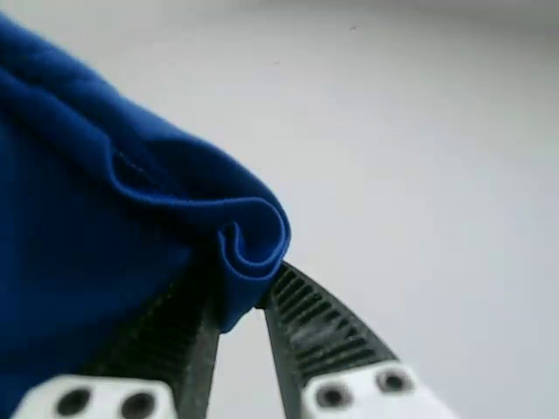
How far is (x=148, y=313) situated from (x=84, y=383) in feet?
0.10

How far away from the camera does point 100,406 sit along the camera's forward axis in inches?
2.75

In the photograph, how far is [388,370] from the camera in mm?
81

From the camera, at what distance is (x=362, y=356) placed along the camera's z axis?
0.09m

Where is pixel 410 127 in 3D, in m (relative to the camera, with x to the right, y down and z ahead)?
(0.163, -0.095, 0.480)

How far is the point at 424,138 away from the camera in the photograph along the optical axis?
463 millimetres

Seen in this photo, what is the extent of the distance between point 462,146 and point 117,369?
0.45 m

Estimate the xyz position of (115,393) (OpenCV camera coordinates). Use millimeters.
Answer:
(-29, 34, 73)

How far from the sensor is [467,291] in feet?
1.02

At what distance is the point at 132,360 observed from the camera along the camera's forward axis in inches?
3.42

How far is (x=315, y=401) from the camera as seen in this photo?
0.247ft

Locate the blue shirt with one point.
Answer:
[106,219]

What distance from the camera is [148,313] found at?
0.343 feet
